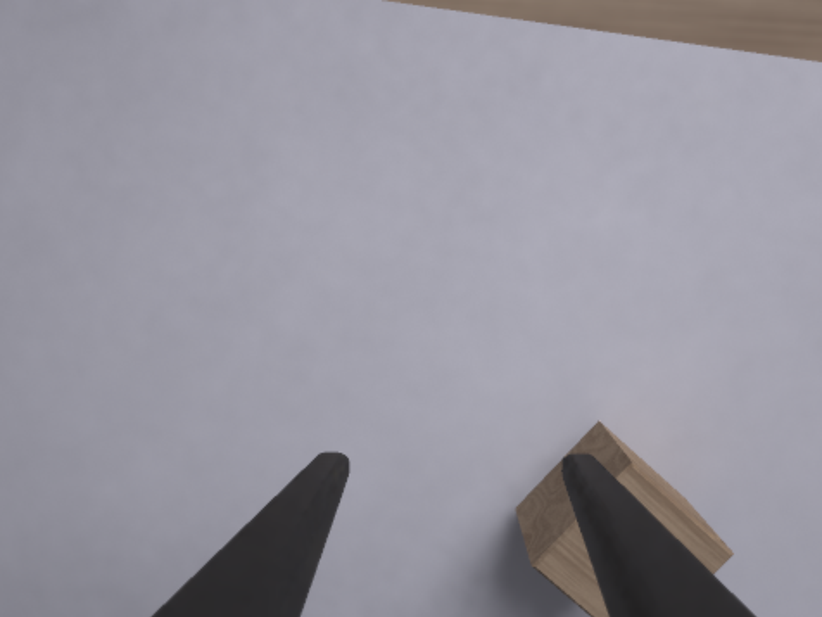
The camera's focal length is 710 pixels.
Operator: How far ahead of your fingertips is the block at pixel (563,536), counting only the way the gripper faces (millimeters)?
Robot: ~63 mm.
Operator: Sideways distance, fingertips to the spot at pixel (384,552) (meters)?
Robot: Left by 0.027 m.
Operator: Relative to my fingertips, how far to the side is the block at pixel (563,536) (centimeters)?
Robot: Right by 3.3 cm.
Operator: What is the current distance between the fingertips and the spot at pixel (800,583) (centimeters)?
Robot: ~19.4 cm.
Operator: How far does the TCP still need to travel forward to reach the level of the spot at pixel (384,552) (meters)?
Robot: ~0.105 m.
